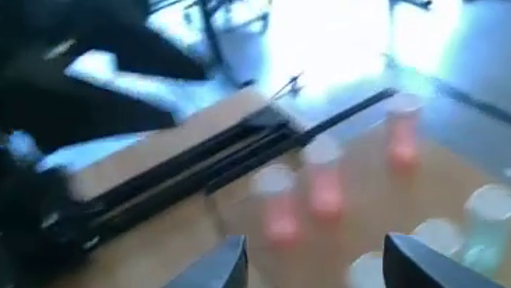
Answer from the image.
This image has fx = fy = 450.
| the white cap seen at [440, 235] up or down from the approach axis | Down |
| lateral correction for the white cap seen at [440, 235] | Right 8 centimeters |
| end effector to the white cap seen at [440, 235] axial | 13 centimeters |
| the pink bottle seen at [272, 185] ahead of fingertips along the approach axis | 19 centimeters |
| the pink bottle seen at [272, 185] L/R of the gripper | Left |
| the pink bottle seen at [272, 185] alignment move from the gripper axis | Left 2 centimeters; down 6 centimeters |
